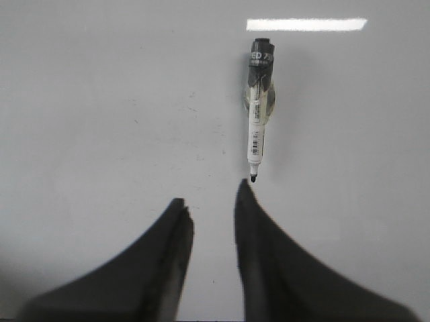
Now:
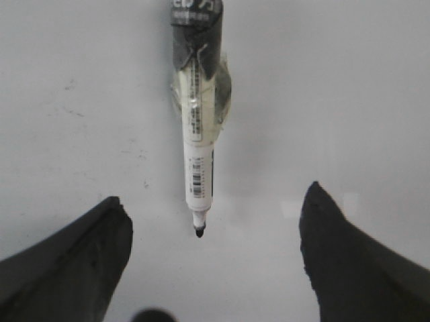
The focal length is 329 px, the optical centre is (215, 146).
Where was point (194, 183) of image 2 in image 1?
[253, 146]
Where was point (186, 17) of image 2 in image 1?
[257, 63]
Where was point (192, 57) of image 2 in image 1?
[258, 80]
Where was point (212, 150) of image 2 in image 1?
[264, 129]
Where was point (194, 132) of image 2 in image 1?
[255, 117]
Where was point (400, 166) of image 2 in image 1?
[373, 150]
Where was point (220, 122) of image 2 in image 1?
[269, 115]
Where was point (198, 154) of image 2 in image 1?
[257, 129]
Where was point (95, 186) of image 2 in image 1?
[196, 151]
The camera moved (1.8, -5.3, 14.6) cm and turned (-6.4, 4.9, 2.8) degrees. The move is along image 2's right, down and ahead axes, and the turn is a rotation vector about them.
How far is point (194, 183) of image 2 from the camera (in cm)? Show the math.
Match in image 1: (253, 146)
Lens distortion: small
Without the rotation = (253, 146) rotated by (6.4, -4.9, -2.8) degrees = (224, 108)
Parallax in y = 108 - 183 = -75 px
Pixels from centre = 108 - 146 = -38 px
Depth = (focal length × move down - pixels from centre × move ahead) / parallax = (329 × (-5.3) - (-38) × 14.6) / (-75) = (-1743.7 - (-554.8)) / (-75) = -1188.9 / (-75) = 15.9 cm
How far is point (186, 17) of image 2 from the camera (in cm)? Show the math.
Match in image 1: (257, 63)
Lens distortion: small
Without the rotation = (257, 63) rotated by (6.4, -4.9, -2.8) degrees = (224, 22)
Parallax in x = 224 - 186 = 38 px
Pixels from centre = 224 - 215 = 9 px
Depth = (focal length × move right - pixels from centre × move ahead) / parallax = (329 × 1.8 - 9 × 14.6) / 38 = (592.2 - 131.4) / 38 = 460.8 / 38 = 12.1 cm
